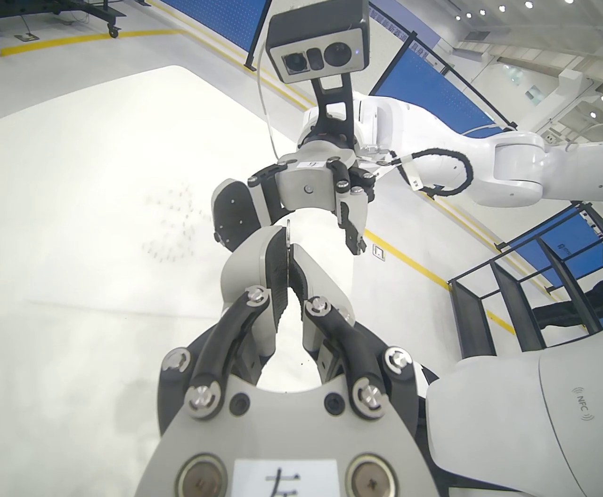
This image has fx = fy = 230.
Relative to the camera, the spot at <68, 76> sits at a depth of 123 cm.
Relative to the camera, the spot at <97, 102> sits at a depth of 35 cm.
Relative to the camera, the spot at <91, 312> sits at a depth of 21 cm.
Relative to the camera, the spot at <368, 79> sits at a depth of 237 cm.
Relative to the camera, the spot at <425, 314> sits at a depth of 161 cm.
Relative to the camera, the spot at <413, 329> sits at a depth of 147 cm.
